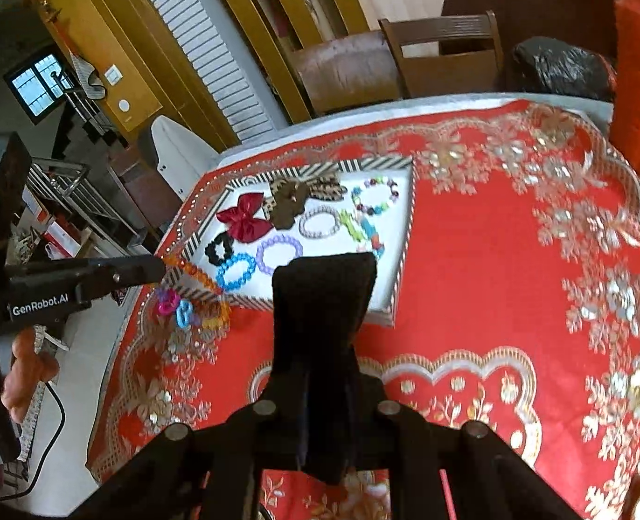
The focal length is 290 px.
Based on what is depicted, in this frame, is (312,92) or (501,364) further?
(312,92)

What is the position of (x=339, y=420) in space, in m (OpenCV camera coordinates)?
(0.008, 0.064, 0.101)

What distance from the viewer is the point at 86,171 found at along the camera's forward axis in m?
1.48

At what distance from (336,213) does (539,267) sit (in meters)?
0.26

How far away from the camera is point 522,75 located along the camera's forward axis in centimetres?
52.7

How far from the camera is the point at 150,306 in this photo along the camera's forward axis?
42.6 cm

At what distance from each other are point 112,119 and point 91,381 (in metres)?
1.84

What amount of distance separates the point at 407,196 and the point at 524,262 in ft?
0.56

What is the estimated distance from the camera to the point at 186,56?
0.86 meters

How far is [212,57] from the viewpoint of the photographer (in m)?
0.88

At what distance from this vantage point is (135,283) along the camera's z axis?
159 millimetres

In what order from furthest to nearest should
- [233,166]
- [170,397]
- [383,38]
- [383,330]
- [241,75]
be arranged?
[241,75]
[383,38]
[233,166]
[170,397]
[383,330]

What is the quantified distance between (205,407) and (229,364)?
0.06m

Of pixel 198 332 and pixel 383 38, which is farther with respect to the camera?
pixel 383 38

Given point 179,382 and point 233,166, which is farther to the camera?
point 233,166

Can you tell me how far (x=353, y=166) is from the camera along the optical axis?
0.39m

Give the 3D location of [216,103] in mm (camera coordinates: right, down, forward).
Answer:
(-449, -692, 1062)

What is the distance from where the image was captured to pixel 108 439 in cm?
28.5

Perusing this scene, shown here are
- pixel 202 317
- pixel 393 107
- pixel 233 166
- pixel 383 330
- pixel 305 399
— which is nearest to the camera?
pixel 305 399

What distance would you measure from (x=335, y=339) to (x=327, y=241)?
254 mm

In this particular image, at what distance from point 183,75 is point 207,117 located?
0.774ft

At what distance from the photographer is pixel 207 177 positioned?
0.66 m

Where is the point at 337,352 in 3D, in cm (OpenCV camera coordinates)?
(0.7, 3.6, 10.6)
